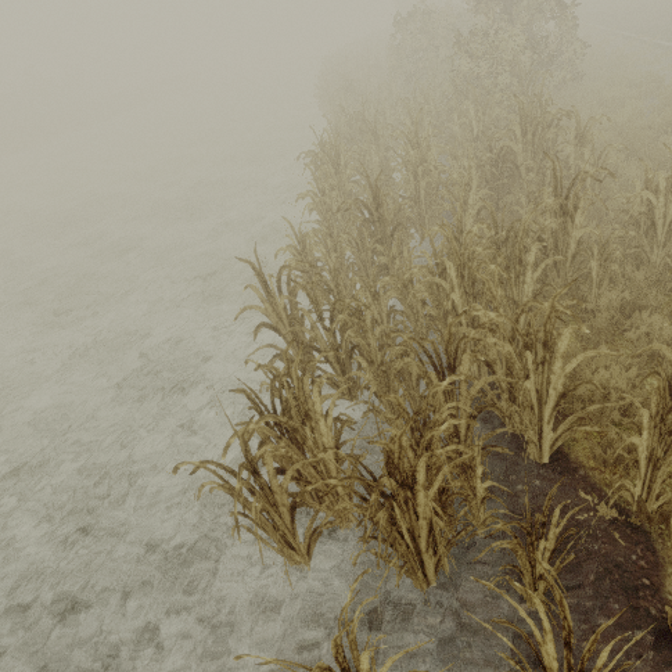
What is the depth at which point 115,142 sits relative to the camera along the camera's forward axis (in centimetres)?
3411

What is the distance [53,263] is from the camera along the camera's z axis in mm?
12892

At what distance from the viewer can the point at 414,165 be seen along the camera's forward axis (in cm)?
791

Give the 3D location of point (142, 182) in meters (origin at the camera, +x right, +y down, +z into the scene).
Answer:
(-8.15, -6.49, 19.42)

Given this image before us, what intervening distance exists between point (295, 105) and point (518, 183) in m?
24.3

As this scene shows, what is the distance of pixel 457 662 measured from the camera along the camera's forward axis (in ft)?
10.1

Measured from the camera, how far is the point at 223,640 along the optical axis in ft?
12.0

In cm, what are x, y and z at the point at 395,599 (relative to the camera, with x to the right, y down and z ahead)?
(49, 215, 355)

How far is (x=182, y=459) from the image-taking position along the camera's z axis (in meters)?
5.50

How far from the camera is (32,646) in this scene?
4.08m

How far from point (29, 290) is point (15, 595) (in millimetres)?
9135

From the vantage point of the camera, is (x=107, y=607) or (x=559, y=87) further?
(x=559, y=87)

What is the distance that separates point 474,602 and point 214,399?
4.21m

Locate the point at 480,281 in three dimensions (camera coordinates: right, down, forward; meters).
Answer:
(1.89, -0.70, 5.68)

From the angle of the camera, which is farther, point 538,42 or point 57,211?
point 57,211

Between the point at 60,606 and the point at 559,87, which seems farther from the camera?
the point at 559,87

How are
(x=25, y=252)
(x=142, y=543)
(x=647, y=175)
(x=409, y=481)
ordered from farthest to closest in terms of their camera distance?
(x=25, y=252) > (x=647, y=175) > (x=142, y=543) > (x=409, y=481)

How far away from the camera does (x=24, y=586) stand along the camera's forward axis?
4.60 metres

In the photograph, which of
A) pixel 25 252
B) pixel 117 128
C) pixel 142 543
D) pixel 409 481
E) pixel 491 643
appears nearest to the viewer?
pixel 409 481

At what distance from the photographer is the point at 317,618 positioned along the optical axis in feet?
11.8

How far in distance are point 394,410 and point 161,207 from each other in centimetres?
1341

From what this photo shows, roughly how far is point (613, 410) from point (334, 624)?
3266 millimetres
